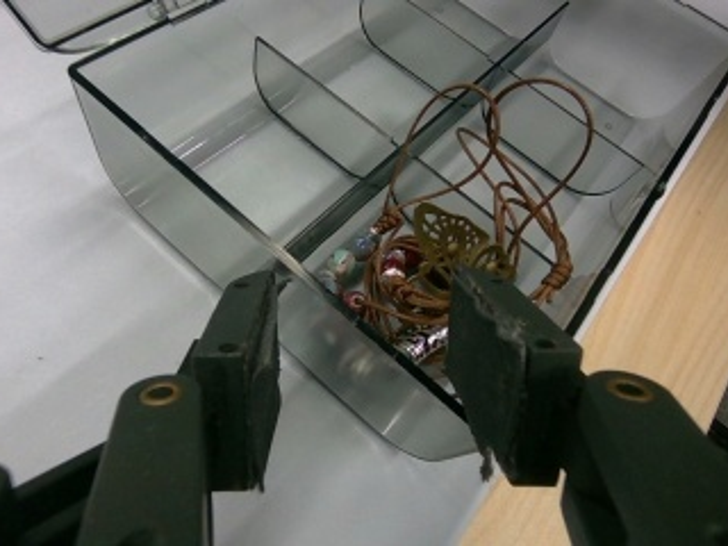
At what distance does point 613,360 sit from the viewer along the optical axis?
0.616 feet

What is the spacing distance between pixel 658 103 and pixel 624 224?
10.8 cm

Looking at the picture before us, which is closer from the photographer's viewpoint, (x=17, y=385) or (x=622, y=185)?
(x=17, y=385)

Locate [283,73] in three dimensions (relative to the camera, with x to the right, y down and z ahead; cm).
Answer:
(-2.6, -6.4, 15.6)

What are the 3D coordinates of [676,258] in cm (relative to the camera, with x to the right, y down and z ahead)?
(13.2, -0.6, 21.9)

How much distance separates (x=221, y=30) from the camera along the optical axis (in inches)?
5.55

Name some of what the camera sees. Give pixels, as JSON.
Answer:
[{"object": "necklace", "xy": [447, 244]}]

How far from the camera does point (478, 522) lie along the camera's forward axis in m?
0.151

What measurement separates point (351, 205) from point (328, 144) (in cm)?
3.2

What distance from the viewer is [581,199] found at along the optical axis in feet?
0.618

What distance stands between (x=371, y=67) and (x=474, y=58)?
0.041m

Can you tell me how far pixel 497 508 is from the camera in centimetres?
15.4

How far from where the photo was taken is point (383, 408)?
0.376ft

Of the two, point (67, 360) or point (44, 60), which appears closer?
point (67, 360)

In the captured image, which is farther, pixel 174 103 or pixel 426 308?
pixel 174 103

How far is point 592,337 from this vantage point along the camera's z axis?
0.190 meters

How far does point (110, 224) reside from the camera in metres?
0.142

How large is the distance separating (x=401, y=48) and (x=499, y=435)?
6.55 inches
